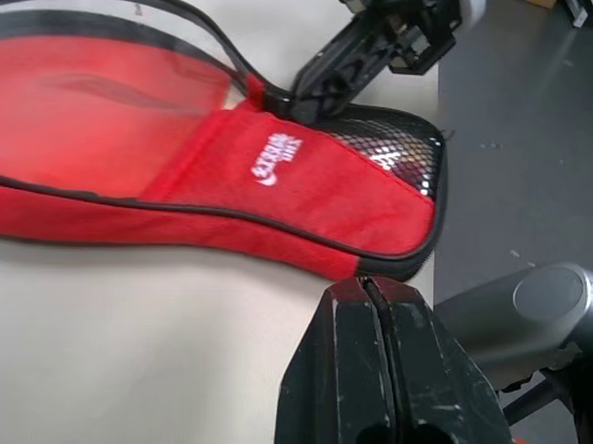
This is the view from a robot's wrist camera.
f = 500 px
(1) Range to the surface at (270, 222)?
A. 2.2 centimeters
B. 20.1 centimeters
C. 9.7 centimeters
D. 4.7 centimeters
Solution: B
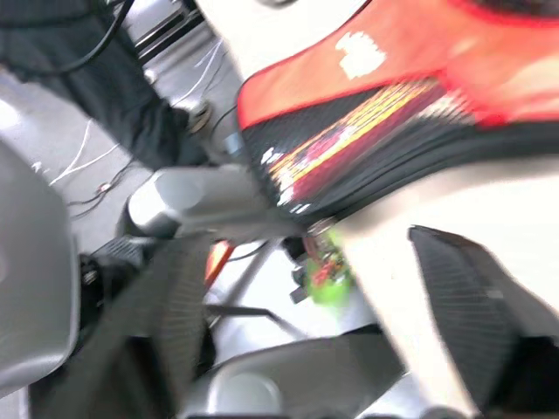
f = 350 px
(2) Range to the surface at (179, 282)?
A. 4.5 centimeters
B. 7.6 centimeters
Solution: B
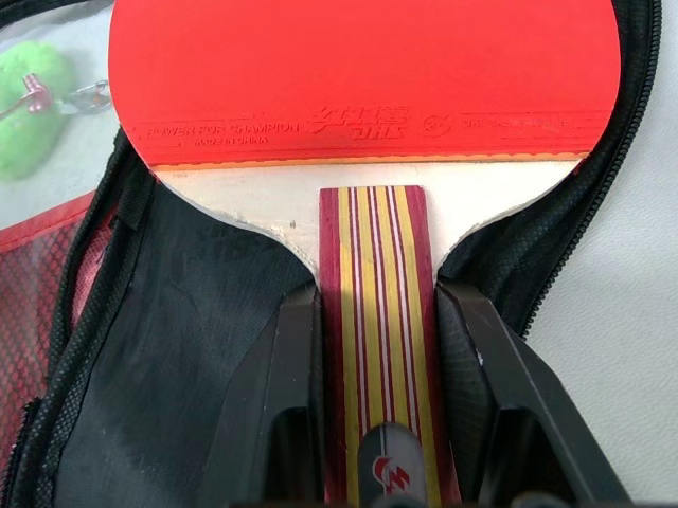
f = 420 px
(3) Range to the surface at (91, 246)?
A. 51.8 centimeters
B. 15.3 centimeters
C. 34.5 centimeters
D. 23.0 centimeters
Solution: B
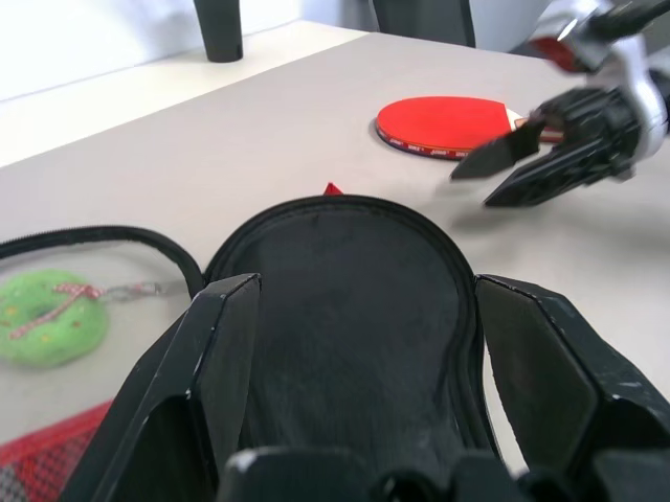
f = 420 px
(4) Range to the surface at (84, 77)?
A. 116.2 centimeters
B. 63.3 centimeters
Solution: B
